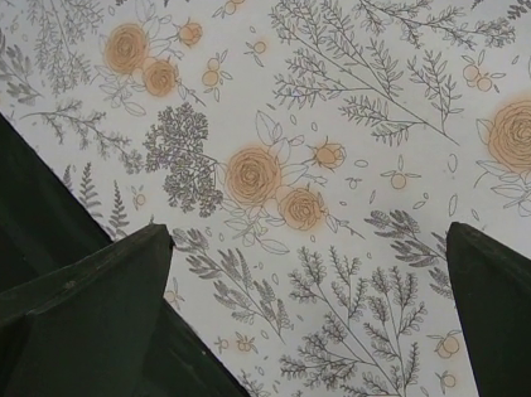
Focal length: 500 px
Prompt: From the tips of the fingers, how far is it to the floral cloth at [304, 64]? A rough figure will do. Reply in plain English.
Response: The distance from the fingertips to the floral cloth is 0.20m.

